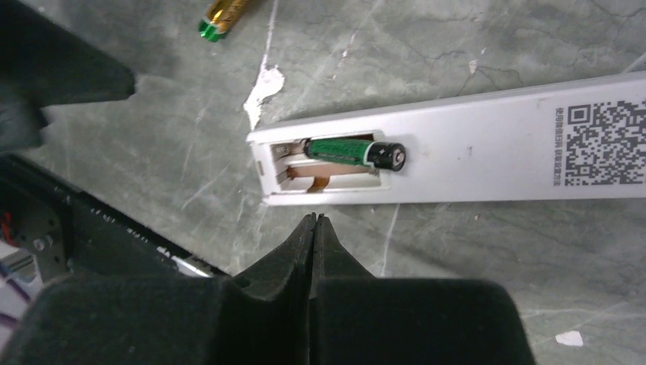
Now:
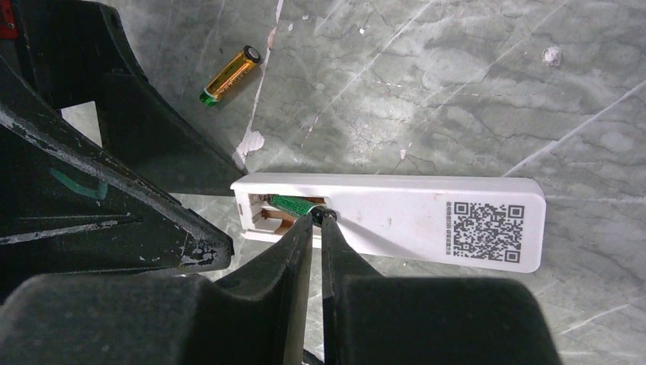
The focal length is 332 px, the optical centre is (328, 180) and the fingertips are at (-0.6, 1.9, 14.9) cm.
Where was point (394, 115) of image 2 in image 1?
[460, 13]
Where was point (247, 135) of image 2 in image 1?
[262, 76]
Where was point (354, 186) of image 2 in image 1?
[419, 110]
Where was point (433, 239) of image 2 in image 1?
[534, 167]
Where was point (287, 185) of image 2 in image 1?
[325, 124]
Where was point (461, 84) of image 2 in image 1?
out of view
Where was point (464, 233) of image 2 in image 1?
[582, 150]
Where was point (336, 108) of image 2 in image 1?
[378, 18]
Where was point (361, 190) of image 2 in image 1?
[430, 113]
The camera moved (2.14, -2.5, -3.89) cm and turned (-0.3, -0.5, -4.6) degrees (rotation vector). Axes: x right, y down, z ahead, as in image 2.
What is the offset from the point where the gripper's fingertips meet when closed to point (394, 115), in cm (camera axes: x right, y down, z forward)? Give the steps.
Same point in image 1: (460, 13)
Lens distortion: small
Corrected for the turn = (460, 13) rotated by (0.3, 0.5, 4.6) degrees = (477, 22)
Parallax in y = 22 - 115 = -93 px
Pixels from centre = 22 - 180 = -158 px
Depth = (focal length × move down - pixels from centre × move ahead) / parallax = (332 × (-2.5) - (-158) × (-3.89)) / (-93) = (-830 - 614.62) / (-93) = -1444.62 / (-93) = 15.5 cm
Right of the camera = (x - centre x) × depth / focal length = (394 - 328) × 15.5 / 332 = 3.1 cm
Down from the camera = (y - centre y) × depth / focal length = (115 - 180) × 15.5 / 332 = -3.0 cm
Offset = (right, down, depth) - fingertips = (3.1, -3.0, 15.5) - (-0.6, 1.9, 14.9) = (3.7, -4.9, 0.6) cm
Between the fingers? no
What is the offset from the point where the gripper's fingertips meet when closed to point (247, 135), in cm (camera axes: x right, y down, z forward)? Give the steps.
Same point in image 1: (262, 76)
Lens distortion: small
Corrected for the turn = (262, 76) rotated by (0.3, 0.5, 4.6) degrees = (274, 69)
Parallax in y = 69 - 135 = -66 px
Pixels from centre = 69 - 180 = -111 px
Depth = (focal length × move down - pixels from centre × move ahead) / parallax = (332 × (-2.5) - (-111) × (-3.89)) / (-66) = (-830 - 431.79) / (-66) = -1261.79 / (-66) = 19.1 cm
Right of the camera = (x - centre x) × depth / focal length = (247 - 328) × 19.1 / 332 = -4.7 cm
Down from the camera = (y - centre y) × depth / focal length = (135 - 180) × 19.1 / 332 = -2.6 cm
Offset = (right, down, depth) - fingertips = (-4.7, -2.6, 19.1) - (-0.6, 1.9, 14.9) = (-4.1, -4.5, 4.2) cm
Between the fingers? no
